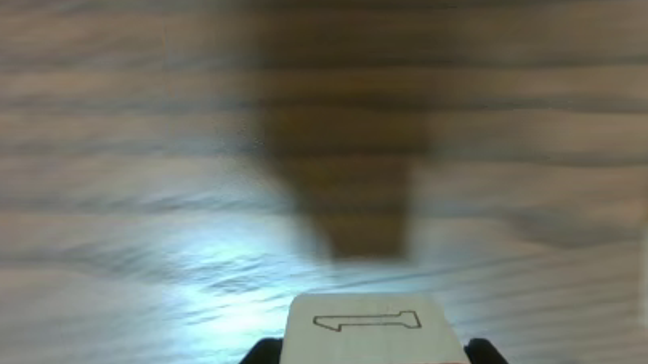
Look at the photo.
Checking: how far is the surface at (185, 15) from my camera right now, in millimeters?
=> 119 mm.
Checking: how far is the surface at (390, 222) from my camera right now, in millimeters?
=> 131 mm.
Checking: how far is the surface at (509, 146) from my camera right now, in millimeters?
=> 125 mm.
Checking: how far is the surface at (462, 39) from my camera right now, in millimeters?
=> 119 mm.
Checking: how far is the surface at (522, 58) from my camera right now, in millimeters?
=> 119 mm.
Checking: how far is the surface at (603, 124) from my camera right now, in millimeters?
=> 123 mm.
